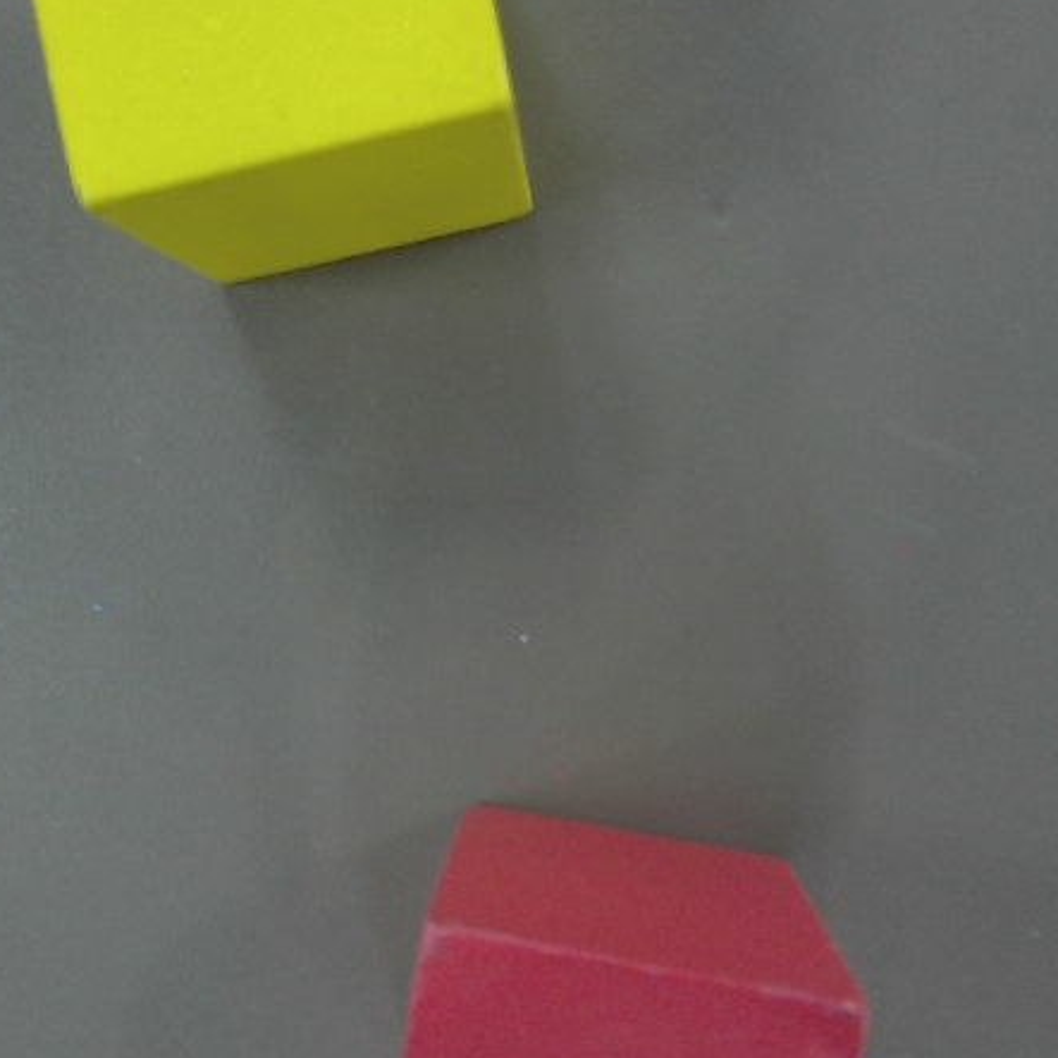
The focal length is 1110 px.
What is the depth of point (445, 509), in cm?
17.4
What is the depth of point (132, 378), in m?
0.177
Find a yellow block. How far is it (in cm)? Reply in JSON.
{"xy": [261, 122], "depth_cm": 12.2}
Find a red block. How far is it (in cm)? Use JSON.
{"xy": [612, 975], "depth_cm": 12.2}
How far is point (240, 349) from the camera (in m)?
0.175
